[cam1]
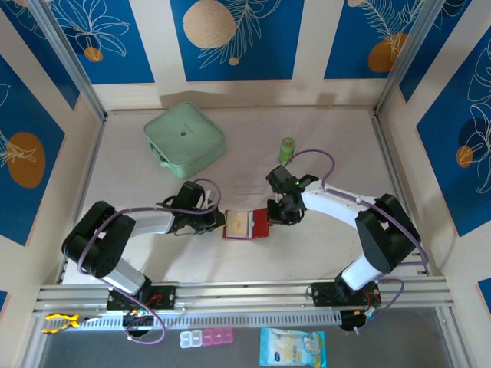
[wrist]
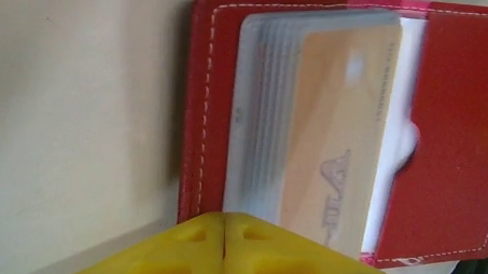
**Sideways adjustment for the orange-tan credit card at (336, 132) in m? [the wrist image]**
0.026 m to the right.

